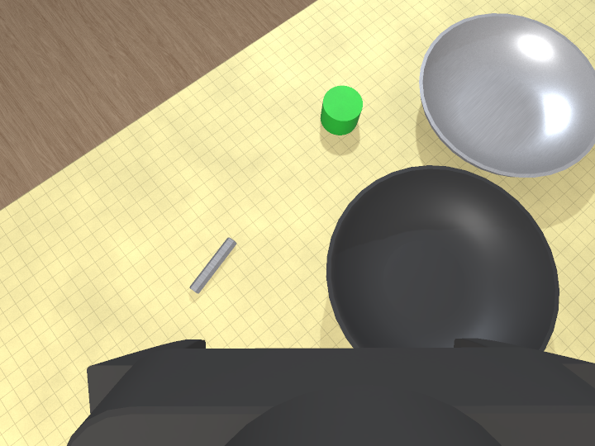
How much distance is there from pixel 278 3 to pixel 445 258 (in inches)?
55.67

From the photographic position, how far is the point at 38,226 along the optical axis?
325mm

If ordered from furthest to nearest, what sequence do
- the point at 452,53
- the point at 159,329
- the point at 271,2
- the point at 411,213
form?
the point at 271,2
the point at 452,53
the point at 411,213
the point at 159,329

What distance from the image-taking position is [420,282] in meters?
0.32

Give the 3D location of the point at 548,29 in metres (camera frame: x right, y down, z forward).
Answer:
(0.216, -0.167, 0.349)

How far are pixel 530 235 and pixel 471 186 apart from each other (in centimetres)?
5.5

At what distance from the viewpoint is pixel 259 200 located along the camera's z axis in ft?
1.10

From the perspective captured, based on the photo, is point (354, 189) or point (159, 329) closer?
point (159, 329)

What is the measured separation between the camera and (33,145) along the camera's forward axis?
128.6 cm

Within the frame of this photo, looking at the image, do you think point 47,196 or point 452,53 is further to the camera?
point 452,53

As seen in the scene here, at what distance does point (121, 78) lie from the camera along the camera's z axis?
136.0 cm

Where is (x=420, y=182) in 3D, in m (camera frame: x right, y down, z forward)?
(0.095, -0.032, 0.315)

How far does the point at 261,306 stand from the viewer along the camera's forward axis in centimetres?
31.4

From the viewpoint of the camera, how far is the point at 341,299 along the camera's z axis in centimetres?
29.4

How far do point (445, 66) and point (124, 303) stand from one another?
0.34m

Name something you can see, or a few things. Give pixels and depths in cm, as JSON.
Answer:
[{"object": "cylinder", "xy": [340, 110], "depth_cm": 33.4}, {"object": "bowl", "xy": [440, 264], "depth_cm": 32.3}]

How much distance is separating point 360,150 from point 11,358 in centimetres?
31.6

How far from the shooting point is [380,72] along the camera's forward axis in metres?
0.37
